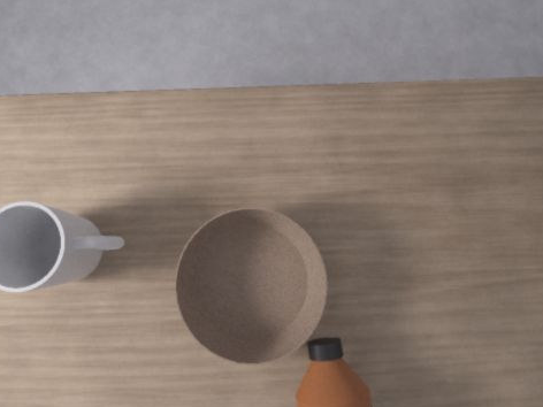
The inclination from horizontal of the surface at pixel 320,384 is 45 degrees.
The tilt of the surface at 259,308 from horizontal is 0 degrees.
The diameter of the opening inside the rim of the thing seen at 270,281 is 129 millimeters.
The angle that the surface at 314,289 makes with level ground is 74 degrees.
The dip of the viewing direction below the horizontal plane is 82 degrees.
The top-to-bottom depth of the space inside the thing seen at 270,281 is 47 millimeters.
